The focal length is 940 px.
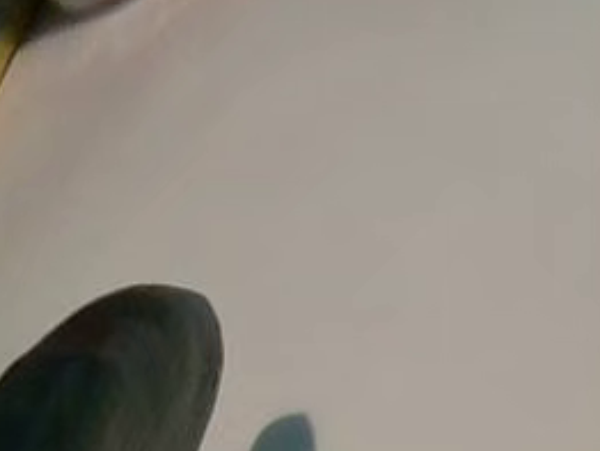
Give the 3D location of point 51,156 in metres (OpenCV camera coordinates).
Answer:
(-0.073, -0.020, 0.294)

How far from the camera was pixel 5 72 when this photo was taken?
0.367 m

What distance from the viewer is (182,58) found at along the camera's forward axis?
0.272 meters

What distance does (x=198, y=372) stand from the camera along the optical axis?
0.098 m

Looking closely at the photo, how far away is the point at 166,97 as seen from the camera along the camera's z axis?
0.264 metres

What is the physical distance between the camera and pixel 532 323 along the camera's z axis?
0.437ft

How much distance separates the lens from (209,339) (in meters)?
0.102

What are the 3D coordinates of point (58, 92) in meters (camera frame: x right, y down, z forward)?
(-0.077, -0.043, 0.321)

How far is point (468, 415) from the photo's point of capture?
132 mm

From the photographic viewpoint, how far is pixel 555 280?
13.5cm

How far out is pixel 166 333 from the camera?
9.3cm

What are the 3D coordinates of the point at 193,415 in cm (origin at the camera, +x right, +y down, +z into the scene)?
(-1.1, 2.0, 9.7)
